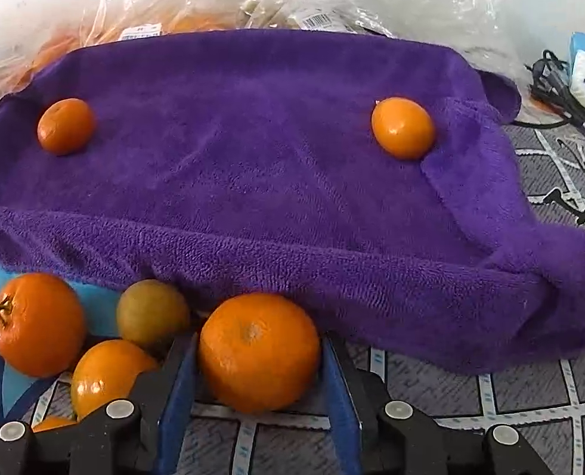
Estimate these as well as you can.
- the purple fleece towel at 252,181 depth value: 7.1 inches
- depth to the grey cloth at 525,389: 4.4 inches
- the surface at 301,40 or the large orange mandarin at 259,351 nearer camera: the large orange mandarin at 259,351
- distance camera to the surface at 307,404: 4.5 inches
